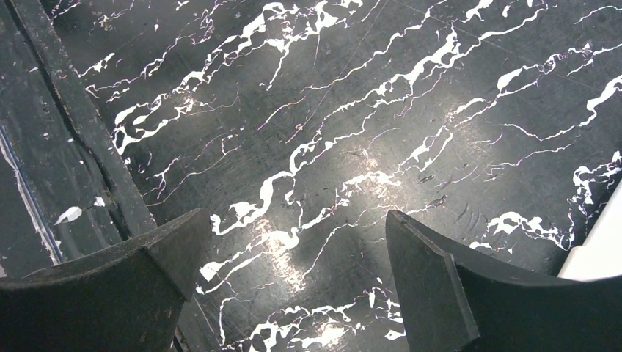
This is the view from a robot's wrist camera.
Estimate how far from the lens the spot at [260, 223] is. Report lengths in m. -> 0.286 metres
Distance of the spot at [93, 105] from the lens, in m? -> 0.325 metres
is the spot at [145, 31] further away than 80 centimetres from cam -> no
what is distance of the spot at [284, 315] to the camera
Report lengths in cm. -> 27.3 centimetres
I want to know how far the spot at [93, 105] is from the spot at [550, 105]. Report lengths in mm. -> 433 millimetres
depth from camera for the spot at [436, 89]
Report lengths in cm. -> 28.3 centimetres
